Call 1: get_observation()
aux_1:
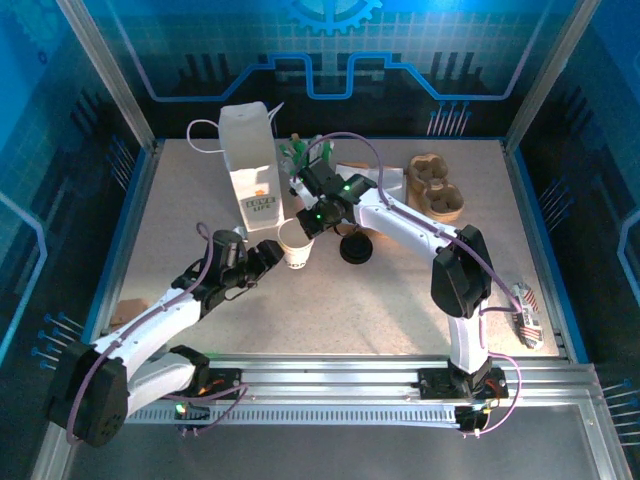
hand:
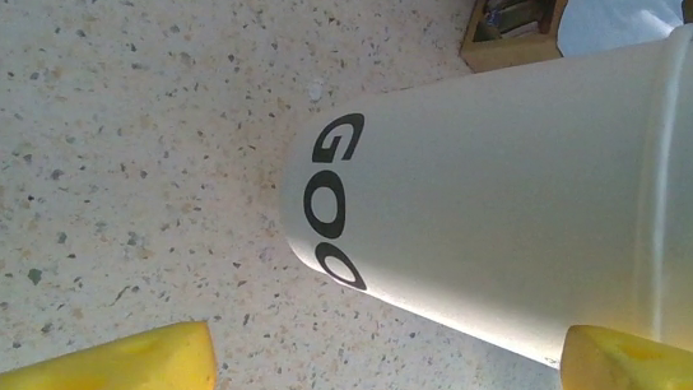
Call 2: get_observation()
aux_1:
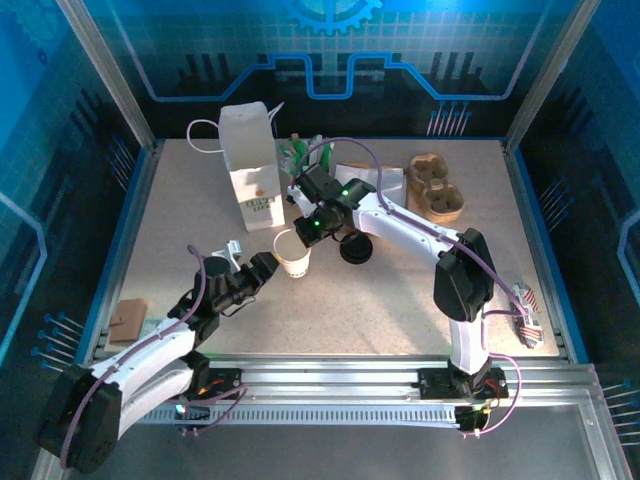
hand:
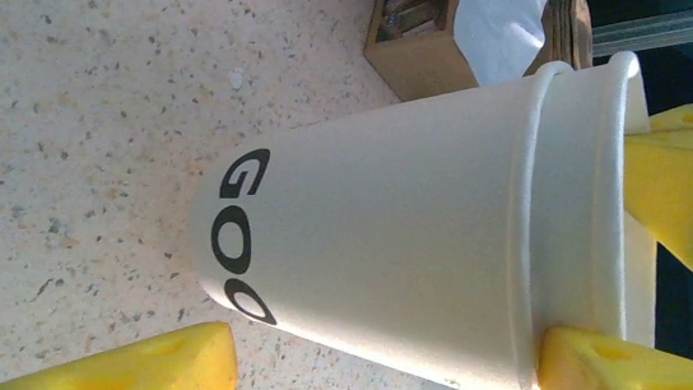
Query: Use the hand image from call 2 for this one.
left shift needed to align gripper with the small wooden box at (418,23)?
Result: No.
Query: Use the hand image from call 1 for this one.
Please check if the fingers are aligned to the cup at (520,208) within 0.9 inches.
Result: No.
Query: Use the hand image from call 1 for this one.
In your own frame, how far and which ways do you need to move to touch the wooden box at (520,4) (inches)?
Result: 3 right, 1 up and 8 forward
